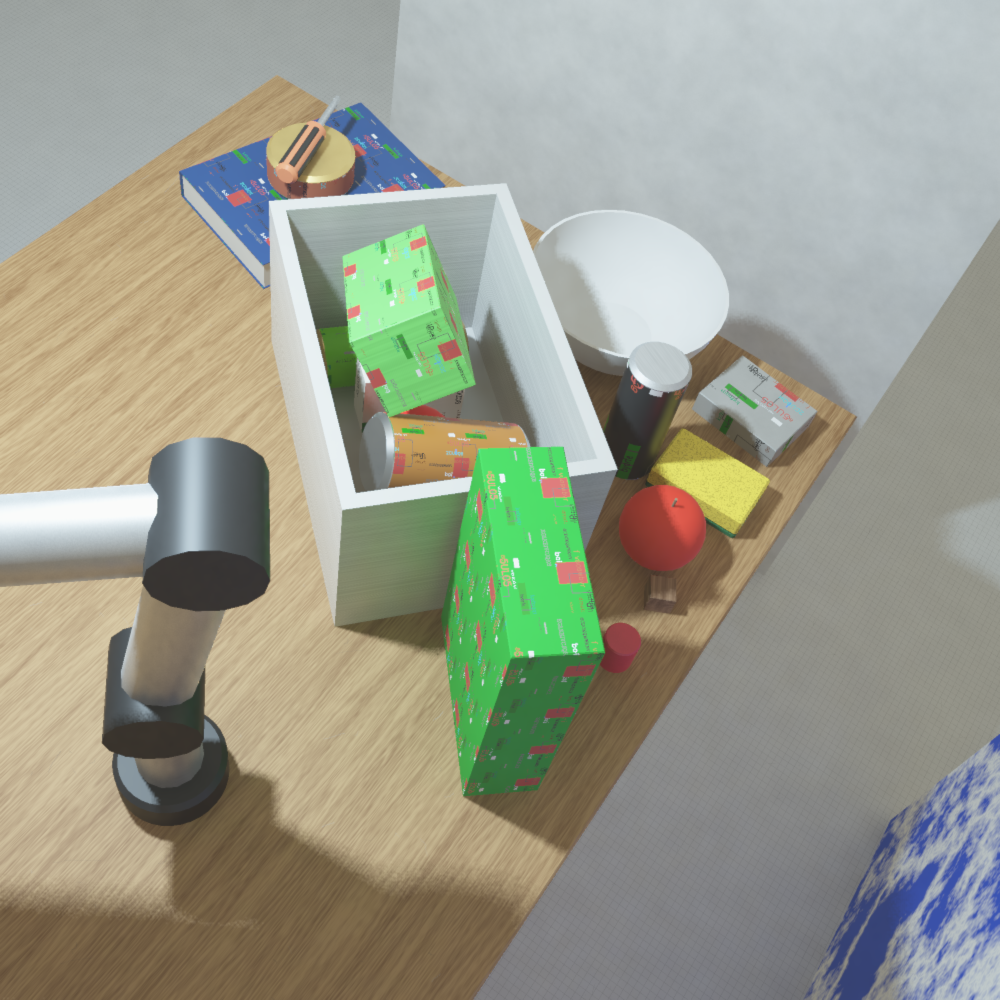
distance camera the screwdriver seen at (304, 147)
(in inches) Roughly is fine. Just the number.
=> 44
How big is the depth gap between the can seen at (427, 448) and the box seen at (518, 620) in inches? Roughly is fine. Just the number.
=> 7
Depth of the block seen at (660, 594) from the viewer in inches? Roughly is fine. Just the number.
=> 38
